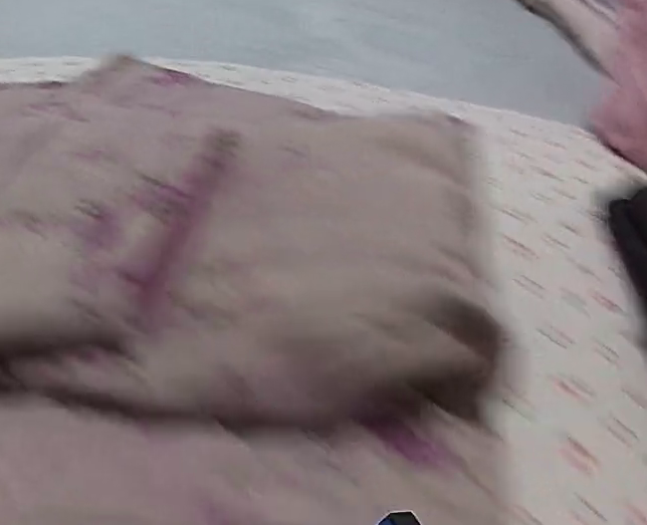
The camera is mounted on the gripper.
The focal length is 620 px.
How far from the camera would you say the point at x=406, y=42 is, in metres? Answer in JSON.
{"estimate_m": 0.683}

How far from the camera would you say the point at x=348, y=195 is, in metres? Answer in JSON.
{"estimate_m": 0.283}

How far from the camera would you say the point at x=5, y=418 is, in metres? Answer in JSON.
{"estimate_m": 0.209}

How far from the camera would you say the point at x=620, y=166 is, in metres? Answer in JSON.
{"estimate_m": 0.524}

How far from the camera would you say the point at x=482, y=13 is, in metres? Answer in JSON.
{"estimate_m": 0.901}

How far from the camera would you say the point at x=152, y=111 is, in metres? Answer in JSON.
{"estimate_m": 0.359}

